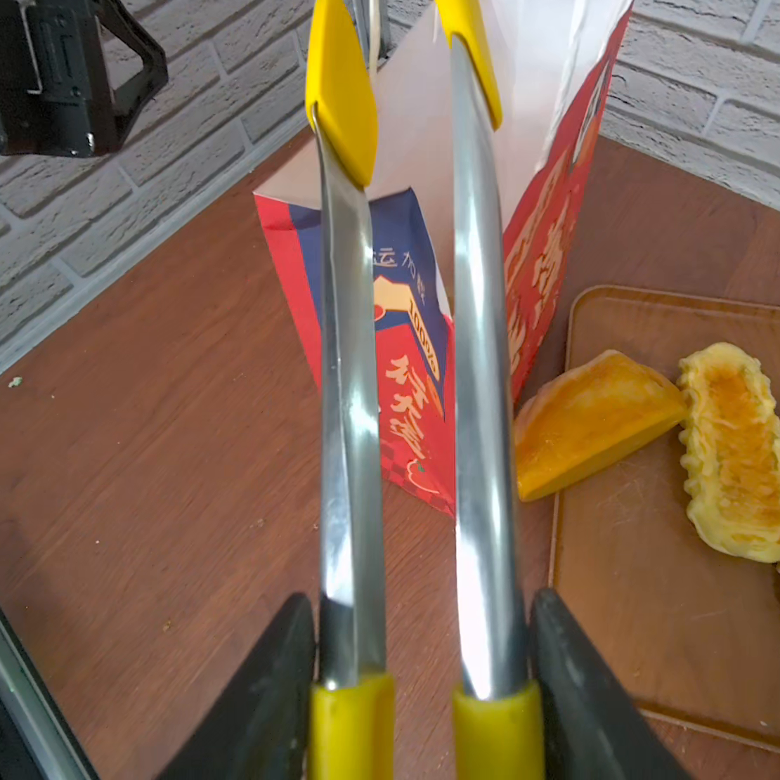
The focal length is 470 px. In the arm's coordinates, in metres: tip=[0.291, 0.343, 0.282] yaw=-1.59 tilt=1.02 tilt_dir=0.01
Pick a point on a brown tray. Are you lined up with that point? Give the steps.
Brown tray: pixel (681, 614)
Where the gripper would land, going straight down: (449, 653)
Gap right in the picture: about 0.162 m
Gap up in the picture: about 0.023 m
Picture right, in the arm's axes = (cos(yaw), sin(yaw)) = (cos(-1.59), sin(-1.59)) = (-0.019, -1.000)
Picture up, in the arm's axes = (-sin(yaw), cos(yaw)) = (1.000, -0.019)
Move = gap right * picture right + gap up * picture up = 0.162 * (-0.019, -1.000) + 0.023 * (1.000, -0.019) = (0.020, -0.162) m
Target = tip + move = (0.291, 0.343) + (0.020, -0.162) = (0.311, 0.181) m
Length of the move = sqrt(0.020^2 + (-0.162)^2) = 0.163 m
Lined up (within 0.02 m)? 0.163 >= 0.02, so no
